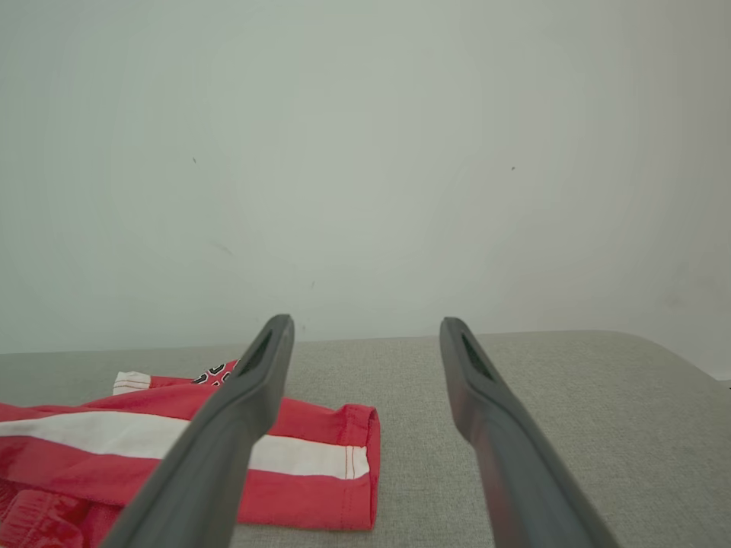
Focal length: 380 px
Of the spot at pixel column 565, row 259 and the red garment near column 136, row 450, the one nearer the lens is the red garment near column 136, row 450.
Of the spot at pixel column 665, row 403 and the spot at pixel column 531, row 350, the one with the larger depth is the spot at pixel column 531, row 350.
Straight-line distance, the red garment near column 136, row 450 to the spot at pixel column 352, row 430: 0.15 m.
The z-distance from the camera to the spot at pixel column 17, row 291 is 0.75 m.
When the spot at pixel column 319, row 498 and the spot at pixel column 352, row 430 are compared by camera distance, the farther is the spot at pixel column 352, row 430.
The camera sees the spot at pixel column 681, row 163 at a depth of 0.66 m.
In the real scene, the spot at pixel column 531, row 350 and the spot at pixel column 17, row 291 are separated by 0.95 m, point to point.
